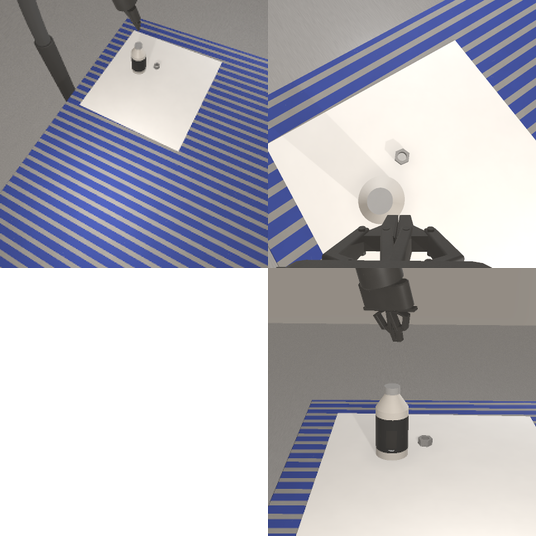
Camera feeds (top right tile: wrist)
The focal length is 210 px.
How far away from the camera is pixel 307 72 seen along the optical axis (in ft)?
4.138

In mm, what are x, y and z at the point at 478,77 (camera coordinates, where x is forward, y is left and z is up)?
(452, -166, 122)

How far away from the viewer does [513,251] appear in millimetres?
367

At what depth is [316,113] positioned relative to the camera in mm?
417

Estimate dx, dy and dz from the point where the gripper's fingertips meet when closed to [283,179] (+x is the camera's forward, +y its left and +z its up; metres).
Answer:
(0.225, 0.208, -0.015)

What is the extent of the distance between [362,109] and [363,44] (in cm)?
15.0

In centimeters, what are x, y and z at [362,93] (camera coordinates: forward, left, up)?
(43.0, 8.0, 8.2)

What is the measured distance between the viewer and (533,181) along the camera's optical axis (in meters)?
0.400

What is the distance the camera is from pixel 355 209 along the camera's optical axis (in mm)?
374

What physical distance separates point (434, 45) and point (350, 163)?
30.9 cm

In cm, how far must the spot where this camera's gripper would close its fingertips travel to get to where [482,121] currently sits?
33.1

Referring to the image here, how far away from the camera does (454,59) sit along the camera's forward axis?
46.1 cm

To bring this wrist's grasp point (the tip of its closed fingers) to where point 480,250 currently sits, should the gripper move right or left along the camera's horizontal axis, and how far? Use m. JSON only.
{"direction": "right", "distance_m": 0.140}

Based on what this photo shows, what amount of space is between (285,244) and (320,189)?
10.0 centimetres

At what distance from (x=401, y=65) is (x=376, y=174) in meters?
0.235

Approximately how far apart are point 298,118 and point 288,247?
0.226 m

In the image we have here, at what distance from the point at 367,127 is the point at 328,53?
1.077 m

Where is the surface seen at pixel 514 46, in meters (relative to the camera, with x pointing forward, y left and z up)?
(0.479, -0.259, 0.201)

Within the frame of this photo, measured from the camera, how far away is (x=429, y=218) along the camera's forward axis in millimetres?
375

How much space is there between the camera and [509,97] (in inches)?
17.51

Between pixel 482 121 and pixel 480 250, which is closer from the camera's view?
pixel 480 250

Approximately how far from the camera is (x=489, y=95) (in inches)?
17.42

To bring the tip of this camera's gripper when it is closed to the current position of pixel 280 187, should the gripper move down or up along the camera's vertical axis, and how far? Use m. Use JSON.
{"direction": "down", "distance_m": 0.030}
